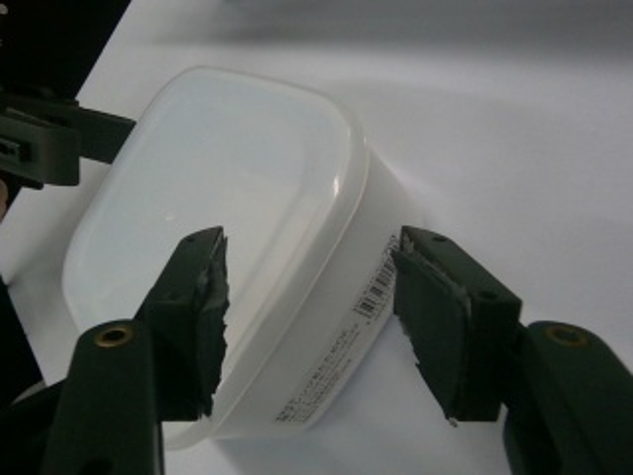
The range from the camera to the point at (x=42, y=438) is 6 cm.
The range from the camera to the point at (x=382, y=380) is 15 cm.
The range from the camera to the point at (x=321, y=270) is 12 cm.
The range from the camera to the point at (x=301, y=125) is 13 cm.
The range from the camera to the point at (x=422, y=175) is 17 cm.
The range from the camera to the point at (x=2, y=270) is 39 cm.
